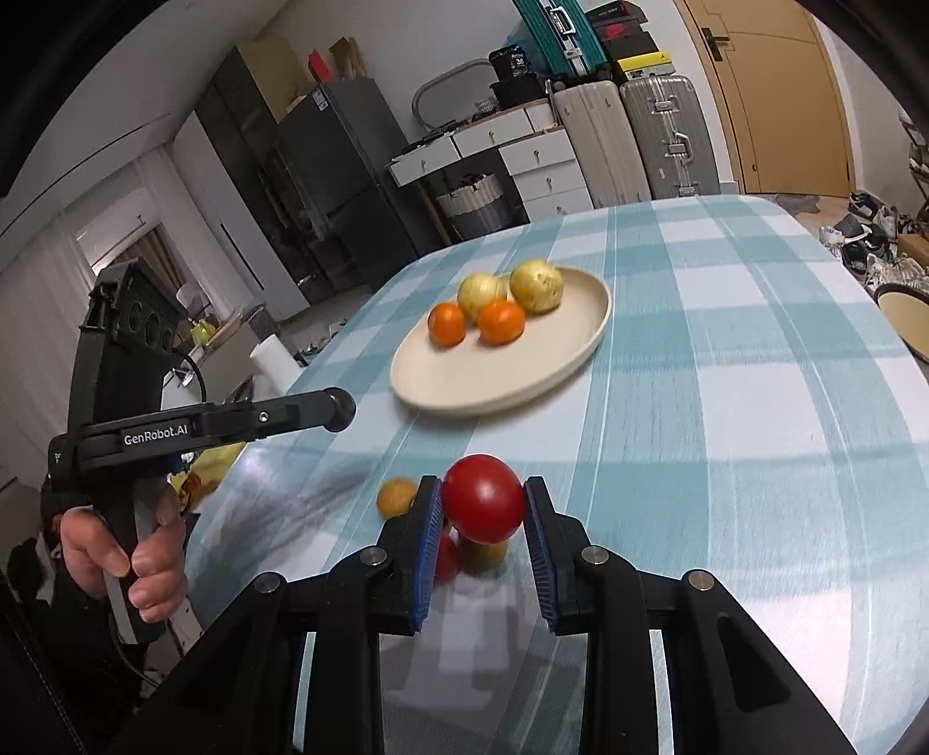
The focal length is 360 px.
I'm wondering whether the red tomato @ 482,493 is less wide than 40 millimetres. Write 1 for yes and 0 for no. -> 1
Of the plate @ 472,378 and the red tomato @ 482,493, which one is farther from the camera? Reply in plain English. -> The plate, I'd say.
